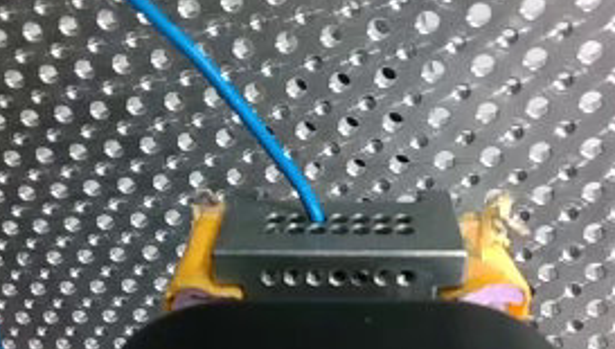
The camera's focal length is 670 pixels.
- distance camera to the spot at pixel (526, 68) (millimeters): 267
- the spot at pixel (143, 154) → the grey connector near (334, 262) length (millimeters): 236
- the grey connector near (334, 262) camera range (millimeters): 115
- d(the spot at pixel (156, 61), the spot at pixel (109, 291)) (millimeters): 142
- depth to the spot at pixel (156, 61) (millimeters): 312
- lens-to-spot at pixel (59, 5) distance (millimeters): 310
